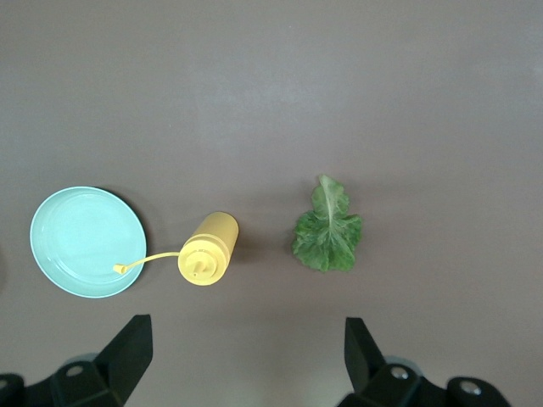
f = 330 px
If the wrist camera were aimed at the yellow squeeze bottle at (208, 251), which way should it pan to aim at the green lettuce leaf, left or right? Right.
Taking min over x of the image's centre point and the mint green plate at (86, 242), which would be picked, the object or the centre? The object.
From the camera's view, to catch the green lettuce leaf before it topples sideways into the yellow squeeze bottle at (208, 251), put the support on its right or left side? Left.
